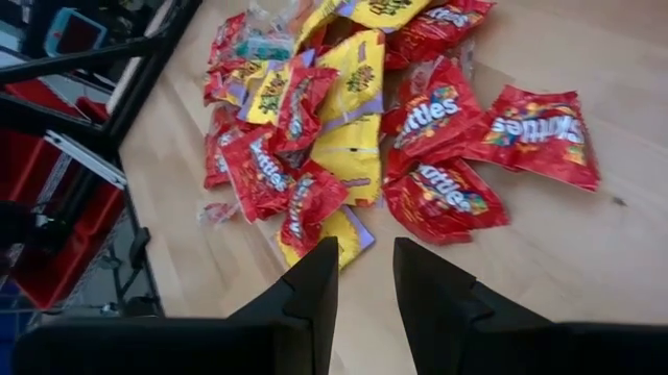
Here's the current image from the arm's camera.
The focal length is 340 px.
right or left: the red sweet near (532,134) position relative to gripper in the photo? right
To end up at the red packet near (261,180), does the red sweet have to move farther from the camera or closer to it? farther
To bring the red packet near (261,180) over to the yellow packet near (353,99), does the robot need to move it down or up in the image? up
In the picture, would the yellow packet near (353,99) be moved right or left to get to the red sweet? right
